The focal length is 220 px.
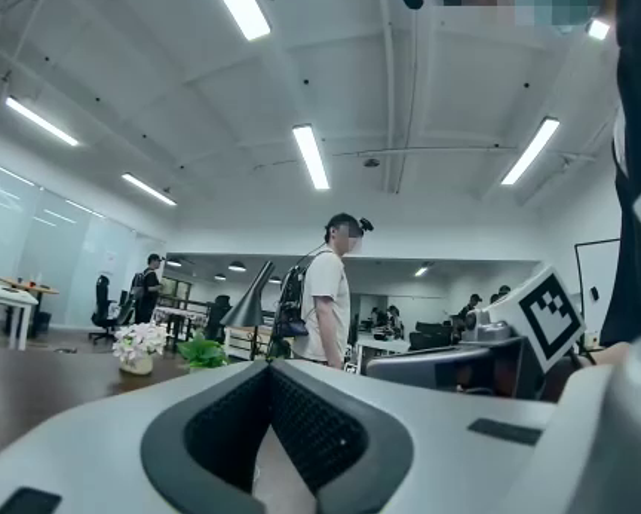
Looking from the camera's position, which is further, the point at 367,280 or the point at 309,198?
the point at 367,280

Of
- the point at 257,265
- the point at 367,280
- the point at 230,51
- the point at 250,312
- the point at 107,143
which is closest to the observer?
the point at 250,312

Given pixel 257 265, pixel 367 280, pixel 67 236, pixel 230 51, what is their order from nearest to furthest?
pixel 230 51 → pixel 67 236 → pixel 257 265 → pixel 367 280

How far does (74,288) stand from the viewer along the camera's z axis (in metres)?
2.45

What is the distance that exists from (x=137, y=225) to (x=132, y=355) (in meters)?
4.76

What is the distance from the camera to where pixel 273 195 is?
4.59 meters

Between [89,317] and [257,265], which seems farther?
[257,265]

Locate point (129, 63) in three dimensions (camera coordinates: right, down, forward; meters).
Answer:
(-2.228, -2.524, 1.595)

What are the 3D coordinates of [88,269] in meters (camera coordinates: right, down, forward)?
(-4.187, 0.269, 2.718)

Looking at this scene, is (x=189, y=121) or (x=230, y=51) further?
(x=189, y=121)

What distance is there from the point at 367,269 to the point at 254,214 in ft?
10.69

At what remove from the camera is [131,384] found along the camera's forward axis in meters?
0.53

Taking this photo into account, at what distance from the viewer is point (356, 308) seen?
5.64 metres

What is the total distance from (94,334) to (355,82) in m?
5.53

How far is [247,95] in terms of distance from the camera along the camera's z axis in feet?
8.09

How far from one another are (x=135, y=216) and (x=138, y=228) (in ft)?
0.92

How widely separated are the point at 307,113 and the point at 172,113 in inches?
81.98

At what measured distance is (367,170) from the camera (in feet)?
12.64

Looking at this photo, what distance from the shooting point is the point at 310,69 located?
6.974 ft

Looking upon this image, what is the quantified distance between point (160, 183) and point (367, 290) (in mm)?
5706

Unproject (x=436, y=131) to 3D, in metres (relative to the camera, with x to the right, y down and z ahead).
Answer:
(1.664, -1.671, 2.813)

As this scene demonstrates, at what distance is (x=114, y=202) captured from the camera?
127.52 inches

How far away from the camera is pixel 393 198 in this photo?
13.786ft
